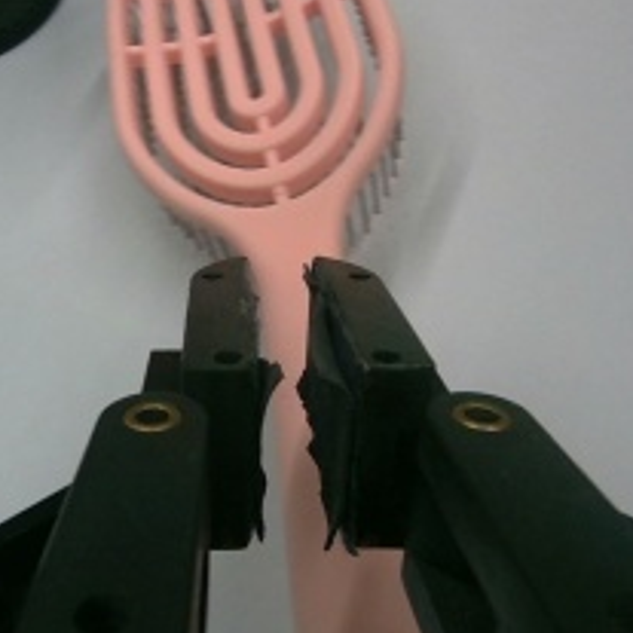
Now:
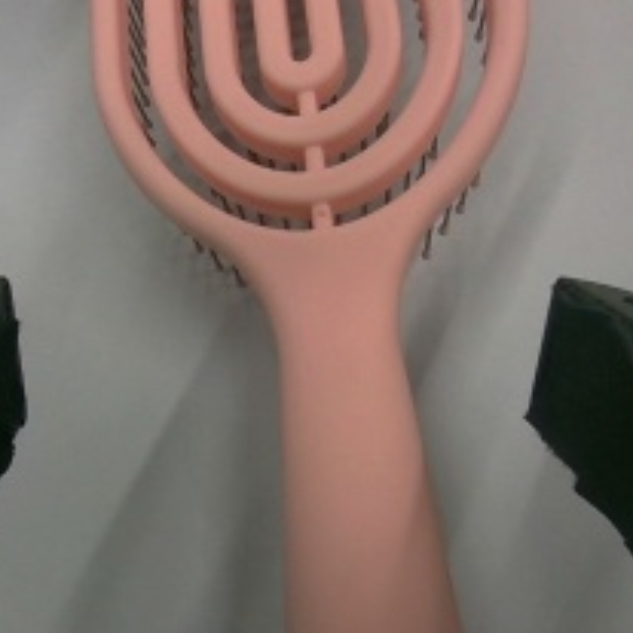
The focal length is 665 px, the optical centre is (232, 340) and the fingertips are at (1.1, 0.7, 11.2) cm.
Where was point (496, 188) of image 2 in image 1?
[418, 181]
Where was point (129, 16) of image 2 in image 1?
[137, 91]
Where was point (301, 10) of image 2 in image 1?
[253, 70]
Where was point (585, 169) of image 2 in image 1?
[482, 167]
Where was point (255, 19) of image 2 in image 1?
[223, 79]
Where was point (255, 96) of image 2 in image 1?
[227, 125]
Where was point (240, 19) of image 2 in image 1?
[213, 82]
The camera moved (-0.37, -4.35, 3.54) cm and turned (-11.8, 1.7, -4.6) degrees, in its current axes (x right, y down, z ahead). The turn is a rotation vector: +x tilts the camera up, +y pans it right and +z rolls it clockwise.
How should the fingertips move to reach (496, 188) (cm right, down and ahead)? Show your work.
Same point in image 1: (418, 181)
Lens distortion: small
Corrected for the turn = (418, 181) rotated by (11.8, -1.7, 4.6) degrees = (428, 45)
Disparity in y = 45 - 188 = -143 px
Pixels from centre = 45 - 340 = -295 px
Depth = (focal length × move down - pixels from centre × move ahead) / disparity = (665 × (-4.35) - (-295) × 3.54) / (-143) = (-2892.75 - (-1044.3)) / (-143) = -1848.45 / (-143) = 12.9 cm
Right of the camera = (x - centre x) × depth / focal length = (496 - 232) × 12.9 / 665 = 5.1 cm
Down from the camera = (y - centre y) × depth / focal length = (188 - 340) × 12.9 / 665 = -2.9 cm
From the fingertips = (right, down, depth) - fingertips = (5.1, -2.9, 12.9) - (1.1, 0.7, 11.2) = (4.0, -3.6, 1.7) cm
Would the fingertips close on that exact spot? no
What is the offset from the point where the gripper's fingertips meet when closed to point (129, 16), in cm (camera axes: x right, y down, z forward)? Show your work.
Same point in image 1: (137, 91)
Lens distortion: small
Corrected for the turn = (137, 91) rotated by (11.8, -1.7, 4.6) degrees = (134, -91)
Disparity in y = -91 - 16 = -107 px
Pixels from centre = -91 - 340 = -431 px
Depth = (focal length × move down - pixels from centre × move ahead) / disparity = (665 × (-4.35) - (-431) × 3.54) / (-107) = (-2892.75 - (-1525.74)) / (-107) = -1367.01 / (-107) = 12.8 cm
Right of the camera = (x - centre x) × depth / focal length = (129 - 232) × 12.8 / 665 = -2.0 cm
Down from the camera = (y - centre y) × depth / focal length = (16 - 340) × 12.8 / 665 = -6.2 cm
From the fingertips = (right, down, depth) - fingertips = (-2.0, -6.2, 12.8) - (1.1, 0.7, 11.2) = (-3.1, -6.9, 1.6) cm
Would the fingertips close on that exact spot? no
